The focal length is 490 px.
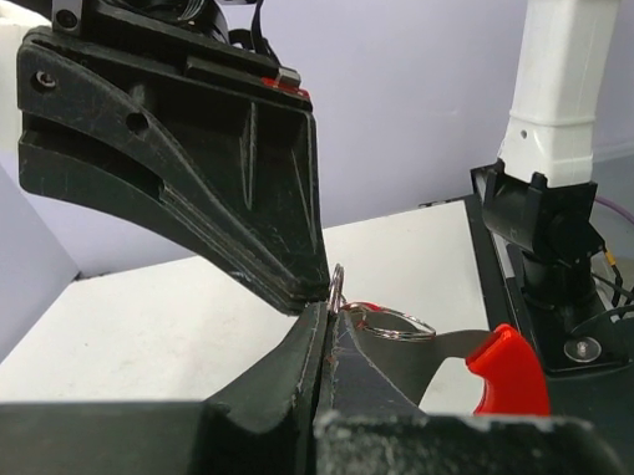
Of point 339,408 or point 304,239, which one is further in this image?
point 304,239

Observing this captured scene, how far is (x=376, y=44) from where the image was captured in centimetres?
66.4

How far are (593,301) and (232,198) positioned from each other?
0.417 meters

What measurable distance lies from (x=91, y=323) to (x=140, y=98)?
67.3cm

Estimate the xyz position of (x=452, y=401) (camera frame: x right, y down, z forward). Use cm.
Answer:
(12.1, 14.6, 42.3)

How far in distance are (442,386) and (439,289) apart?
0.141 metres

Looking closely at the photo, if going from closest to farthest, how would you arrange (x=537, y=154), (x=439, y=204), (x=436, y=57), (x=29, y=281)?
(x=537, y=154) < (x=436, y=57) < (x=439, y=204) < (x=29, y=281)

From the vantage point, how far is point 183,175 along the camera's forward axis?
16.0 cm

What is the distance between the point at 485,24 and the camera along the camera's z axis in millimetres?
632

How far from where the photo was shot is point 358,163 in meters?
0.761

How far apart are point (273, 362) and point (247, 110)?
0.113 metres

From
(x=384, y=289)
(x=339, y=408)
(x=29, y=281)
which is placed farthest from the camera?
(x=29, y=281)

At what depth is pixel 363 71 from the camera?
0.686 metres

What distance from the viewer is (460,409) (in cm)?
41.3

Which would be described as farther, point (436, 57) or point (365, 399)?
point (436, 57)

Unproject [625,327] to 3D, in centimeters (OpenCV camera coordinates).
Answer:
(27.8, 8.1, 42.0)

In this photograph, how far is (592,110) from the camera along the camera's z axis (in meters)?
0.368

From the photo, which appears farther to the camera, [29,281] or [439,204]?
[29,281]

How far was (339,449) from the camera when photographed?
31 mm

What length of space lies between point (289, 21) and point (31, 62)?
0.554 meters

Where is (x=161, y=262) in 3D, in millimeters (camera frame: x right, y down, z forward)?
(-285, 48, 915)

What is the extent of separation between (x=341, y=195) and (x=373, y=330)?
0.650m

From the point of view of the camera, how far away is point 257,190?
0.549 ft
